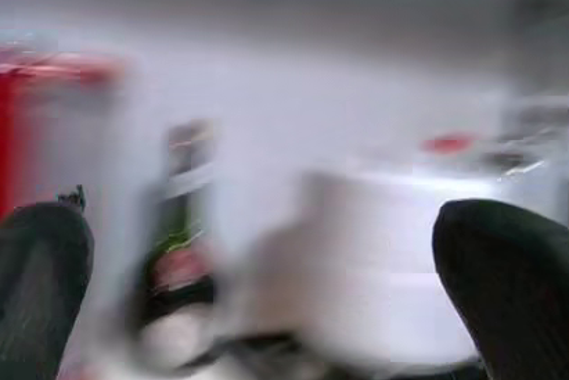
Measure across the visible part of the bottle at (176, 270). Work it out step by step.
Physical span ≈ 23.7 cm
Edges: (173, 375), (181, 125)
Span in the image = √((181 - 173)² + (375 - 125)²) = 250 px
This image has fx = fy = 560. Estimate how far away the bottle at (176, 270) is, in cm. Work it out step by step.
Depth = focal length × physical span / span in the image = 560 × 23.7 / 250 = 53.1 cm
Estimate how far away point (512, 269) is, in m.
0.078
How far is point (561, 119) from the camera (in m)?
0.840
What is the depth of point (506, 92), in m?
0.842
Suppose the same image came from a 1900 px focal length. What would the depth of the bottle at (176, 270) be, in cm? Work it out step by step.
Depth = focal length × physical span / span in the image = 1900 × 23.7 / 250 = 180.1 cm
